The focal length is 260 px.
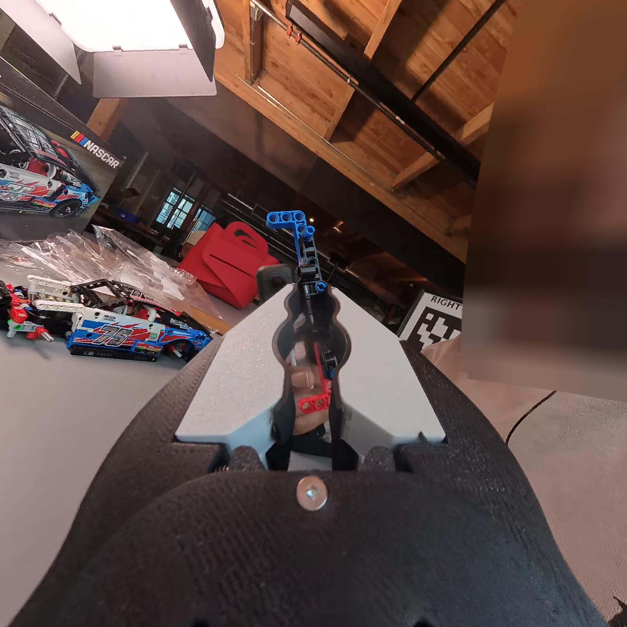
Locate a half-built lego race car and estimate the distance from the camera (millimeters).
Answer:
(128,335), 333 millimeters

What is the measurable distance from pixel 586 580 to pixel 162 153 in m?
5.570

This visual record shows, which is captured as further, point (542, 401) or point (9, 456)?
point (542, 401)

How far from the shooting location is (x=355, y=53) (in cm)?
232.3

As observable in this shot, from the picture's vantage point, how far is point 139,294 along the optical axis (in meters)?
0.364

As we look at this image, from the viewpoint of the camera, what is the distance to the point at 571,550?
0.554 ft

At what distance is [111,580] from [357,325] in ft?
0.285

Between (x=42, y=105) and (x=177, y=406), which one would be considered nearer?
(x=177, y=406)

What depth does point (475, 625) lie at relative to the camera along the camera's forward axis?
3.7 cm

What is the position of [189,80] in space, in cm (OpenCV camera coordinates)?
(-21.9, -41.3, 46.7)

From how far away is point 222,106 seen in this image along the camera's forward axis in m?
3.747

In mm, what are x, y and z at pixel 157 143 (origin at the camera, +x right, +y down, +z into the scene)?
(-2434, -2654, 4107)

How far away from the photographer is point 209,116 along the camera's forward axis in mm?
3800

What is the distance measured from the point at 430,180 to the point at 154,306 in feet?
14.390

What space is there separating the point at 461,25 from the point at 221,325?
120.29 inches

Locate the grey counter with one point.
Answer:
(50, 390)

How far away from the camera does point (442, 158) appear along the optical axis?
2.777m

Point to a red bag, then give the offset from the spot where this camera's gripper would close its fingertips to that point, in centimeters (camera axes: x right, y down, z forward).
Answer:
(231, 264), offset (-31.8, -17.5, 86.3)

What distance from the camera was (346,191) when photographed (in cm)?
413.3

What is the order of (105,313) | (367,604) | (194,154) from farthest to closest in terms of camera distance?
1. (194,154)
2. (105,313)
3. (367,604)
